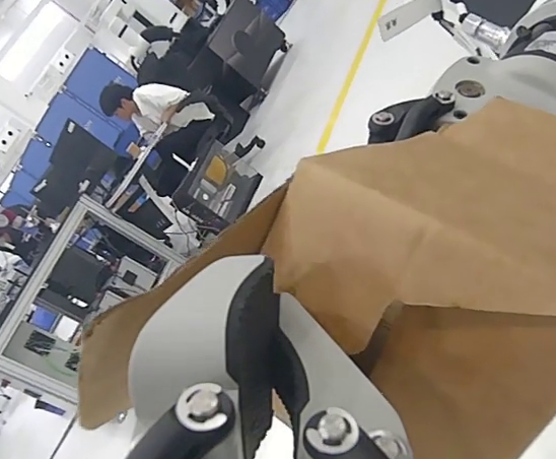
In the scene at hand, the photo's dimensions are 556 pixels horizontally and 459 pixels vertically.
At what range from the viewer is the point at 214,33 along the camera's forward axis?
4.192 meters

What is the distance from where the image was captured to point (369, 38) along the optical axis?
10.255ft

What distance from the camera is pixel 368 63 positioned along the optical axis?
2.910 meters

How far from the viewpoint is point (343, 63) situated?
3234 millimetres

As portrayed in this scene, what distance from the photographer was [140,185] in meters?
3.168

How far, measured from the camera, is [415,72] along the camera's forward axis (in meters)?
2.360

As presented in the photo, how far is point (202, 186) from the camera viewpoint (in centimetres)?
310.3

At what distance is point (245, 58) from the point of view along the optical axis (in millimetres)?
4218

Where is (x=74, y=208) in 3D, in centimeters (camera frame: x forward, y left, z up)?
(298.0, 124.9, 13.0)

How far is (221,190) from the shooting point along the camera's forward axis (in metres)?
3.149

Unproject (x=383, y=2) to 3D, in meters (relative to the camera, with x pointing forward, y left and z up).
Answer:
(3.262, -0.661, 1.421)
